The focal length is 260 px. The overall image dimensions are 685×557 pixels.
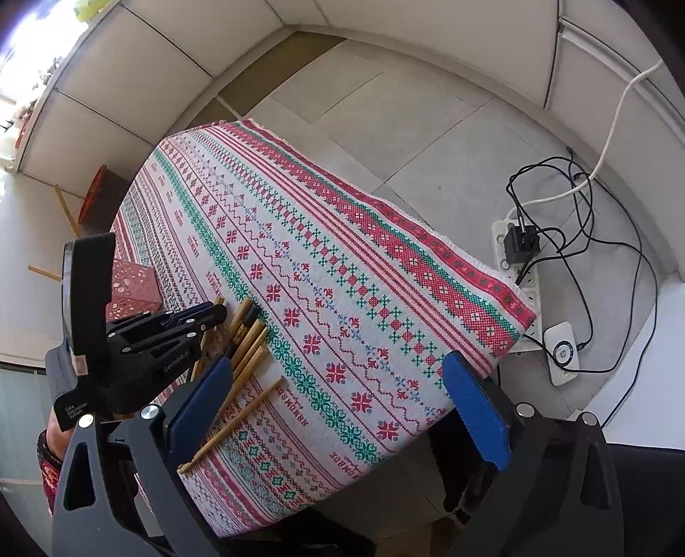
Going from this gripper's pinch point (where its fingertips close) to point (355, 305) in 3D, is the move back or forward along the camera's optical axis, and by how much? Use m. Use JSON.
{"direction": "forward", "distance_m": 0.058}

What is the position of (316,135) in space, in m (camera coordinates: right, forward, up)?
(-0.055, 0.585, 0.370)

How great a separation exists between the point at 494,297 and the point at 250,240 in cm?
21.4

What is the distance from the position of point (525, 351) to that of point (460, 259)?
0.888ft

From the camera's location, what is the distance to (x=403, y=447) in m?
0.159

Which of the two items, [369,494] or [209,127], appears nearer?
[209,127]

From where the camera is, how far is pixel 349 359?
18.3 centimetres

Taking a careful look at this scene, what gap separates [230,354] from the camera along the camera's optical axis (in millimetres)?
225

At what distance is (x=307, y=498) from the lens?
0.172 m

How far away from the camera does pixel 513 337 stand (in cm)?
14.6

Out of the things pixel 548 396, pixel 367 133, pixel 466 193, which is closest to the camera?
pixel 548 396

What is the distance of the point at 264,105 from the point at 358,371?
0.880 meters

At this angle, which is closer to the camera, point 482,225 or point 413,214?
point 482,225

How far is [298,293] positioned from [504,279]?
0.513 feet

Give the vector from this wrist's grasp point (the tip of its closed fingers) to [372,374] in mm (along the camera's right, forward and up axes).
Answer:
(23, 45, -26)

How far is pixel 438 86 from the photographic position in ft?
1.573

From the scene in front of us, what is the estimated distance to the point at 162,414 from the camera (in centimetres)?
6.3

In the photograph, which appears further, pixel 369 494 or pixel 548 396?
pixel 369 494

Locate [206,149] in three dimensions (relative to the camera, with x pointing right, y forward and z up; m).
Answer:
(-0.195, 0.322, 0.199)

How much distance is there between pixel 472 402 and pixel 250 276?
20.6 cm

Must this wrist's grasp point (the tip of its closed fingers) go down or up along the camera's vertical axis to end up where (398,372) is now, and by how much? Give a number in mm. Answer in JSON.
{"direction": "down", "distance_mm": 23}

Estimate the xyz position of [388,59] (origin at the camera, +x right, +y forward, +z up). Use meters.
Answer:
(0.146, 0.556, 0.655)

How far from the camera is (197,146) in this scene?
1.135 feet

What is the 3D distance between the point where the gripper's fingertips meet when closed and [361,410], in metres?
0.071

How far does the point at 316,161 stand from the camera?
0.564 meters

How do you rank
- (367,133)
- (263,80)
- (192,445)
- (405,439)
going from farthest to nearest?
(263,80) > (367,133) > (405,439) > (192,445)

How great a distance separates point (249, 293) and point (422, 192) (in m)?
0.370
